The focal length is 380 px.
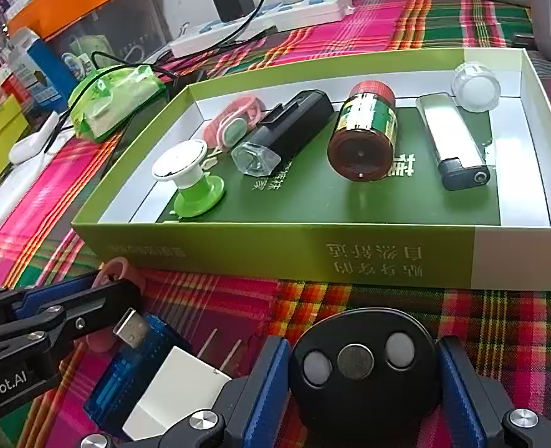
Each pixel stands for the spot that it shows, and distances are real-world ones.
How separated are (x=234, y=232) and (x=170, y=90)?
0.943ft

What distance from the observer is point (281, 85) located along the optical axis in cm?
25.6

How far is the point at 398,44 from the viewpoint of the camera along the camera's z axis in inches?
12.05

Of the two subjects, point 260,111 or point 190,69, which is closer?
point 260,111

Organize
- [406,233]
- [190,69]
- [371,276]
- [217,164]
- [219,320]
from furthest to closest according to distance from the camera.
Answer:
[190,69]
[217,164]
[219,320]
[371,276]
[406,233]

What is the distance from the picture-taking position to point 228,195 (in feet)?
0.72

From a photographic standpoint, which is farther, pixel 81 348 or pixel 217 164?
pixel 217 164

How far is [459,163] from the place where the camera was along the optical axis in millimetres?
158

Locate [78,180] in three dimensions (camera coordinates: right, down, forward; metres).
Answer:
(-0.196, -0.044, 0.341)

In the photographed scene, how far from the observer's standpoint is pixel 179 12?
0.63 meters

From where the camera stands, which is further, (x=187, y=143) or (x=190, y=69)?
(x=190, y=69)

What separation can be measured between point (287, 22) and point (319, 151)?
0.30 metres

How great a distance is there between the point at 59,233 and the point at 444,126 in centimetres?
29.1

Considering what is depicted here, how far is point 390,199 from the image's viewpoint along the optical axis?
0.17 meters

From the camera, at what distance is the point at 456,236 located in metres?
0.11

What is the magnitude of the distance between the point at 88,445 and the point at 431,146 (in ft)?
0.64

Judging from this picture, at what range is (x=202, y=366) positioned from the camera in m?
0.13

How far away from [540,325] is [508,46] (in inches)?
10.37

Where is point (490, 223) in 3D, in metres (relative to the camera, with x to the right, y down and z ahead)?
(0.089, -0.001, 0.143)

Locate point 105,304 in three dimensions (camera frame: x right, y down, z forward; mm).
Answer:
(-78, 34, 158)

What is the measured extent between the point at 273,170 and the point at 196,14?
0.56 metres

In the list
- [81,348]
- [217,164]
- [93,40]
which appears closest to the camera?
[81,348]

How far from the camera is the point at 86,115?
34.7cm
